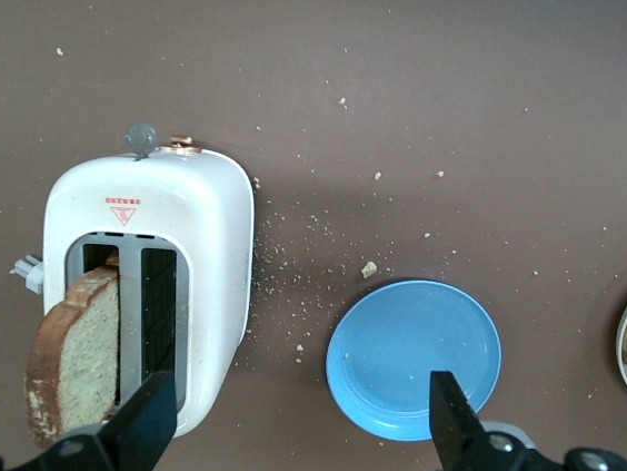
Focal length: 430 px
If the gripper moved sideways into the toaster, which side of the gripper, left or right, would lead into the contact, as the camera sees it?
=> left
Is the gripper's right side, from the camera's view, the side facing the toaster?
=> no
